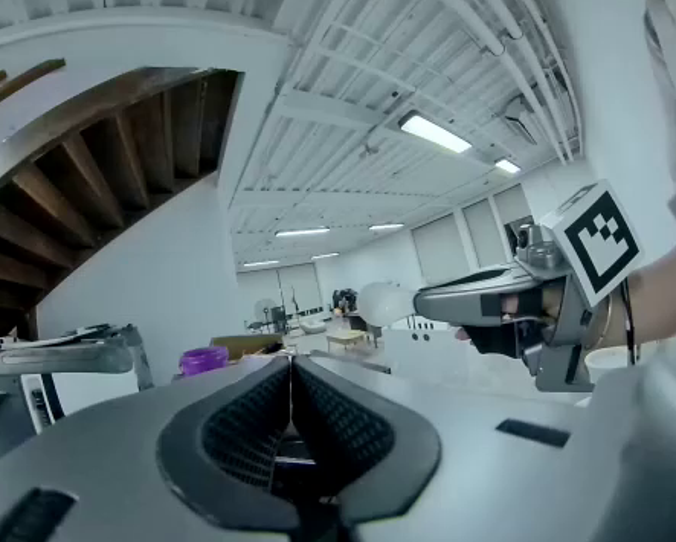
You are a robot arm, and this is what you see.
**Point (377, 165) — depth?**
3.07 m.

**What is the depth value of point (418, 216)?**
5.53 m.

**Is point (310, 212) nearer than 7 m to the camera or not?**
Yes.

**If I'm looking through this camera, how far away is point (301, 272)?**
6.15 m.

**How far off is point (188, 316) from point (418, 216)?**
5.29 m.

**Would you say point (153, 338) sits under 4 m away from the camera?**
Yes.

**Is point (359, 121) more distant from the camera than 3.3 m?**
No.

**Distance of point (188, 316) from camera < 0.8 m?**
No.

